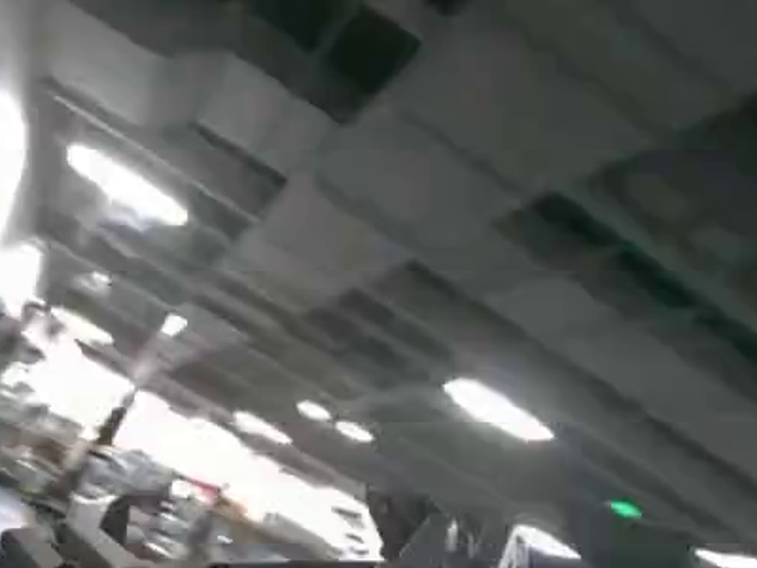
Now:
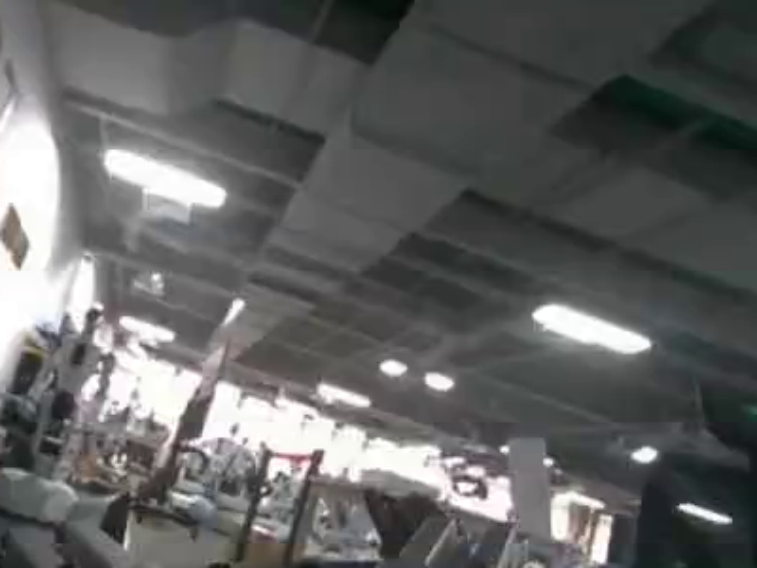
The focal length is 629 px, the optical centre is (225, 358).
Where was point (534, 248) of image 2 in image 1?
[460, 326]
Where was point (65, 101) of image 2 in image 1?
[42, 88]
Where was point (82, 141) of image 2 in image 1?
[53, 130]
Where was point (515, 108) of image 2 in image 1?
[463, 198]
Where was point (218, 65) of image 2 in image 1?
[200, 91]
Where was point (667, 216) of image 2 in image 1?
[578, 322]
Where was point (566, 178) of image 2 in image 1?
[498, 270]
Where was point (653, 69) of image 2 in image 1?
[585, 192]
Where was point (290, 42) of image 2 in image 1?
[272, 87]
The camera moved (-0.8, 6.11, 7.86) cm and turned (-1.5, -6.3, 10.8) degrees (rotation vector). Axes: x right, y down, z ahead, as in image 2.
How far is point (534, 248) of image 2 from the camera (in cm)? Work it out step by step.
In image 1: (460, 326)
Lens distortion: small
With the camera's turn undone = (460, 326) rotated by (1.5, 6.3, -10.8) degrees = (530, 255)
Parallax in y = 255 - 248 = 7 px, too small to triangulate
Depth by eye ≈ 599.2 cm
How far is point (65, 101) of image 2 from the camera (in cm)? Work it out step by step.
In image 1: (42, 88)
Lens distortion: small
With the camera's turn undone = (42, 88) rotated by (1.5, 6.3, -10.8) degrees = (66, 109)
Parallax in y = 109 - 101 = 8 px, too small to triangulate
Depth by eye ≈ 716.5 cm
